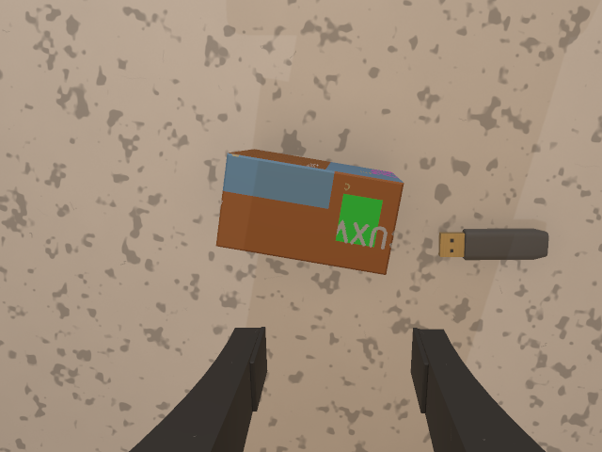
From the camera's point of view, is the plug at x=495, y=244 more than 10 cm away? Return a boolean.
True
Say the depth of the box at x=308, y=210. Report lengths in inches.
7.4 in
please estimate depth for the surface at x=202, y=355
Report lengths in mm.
266 mm
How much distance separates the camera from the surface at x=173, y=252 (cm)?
25.6 cm
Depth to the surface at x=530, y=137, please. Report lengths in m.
0.227 m
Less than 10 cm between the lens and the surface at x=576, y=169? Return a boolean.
False
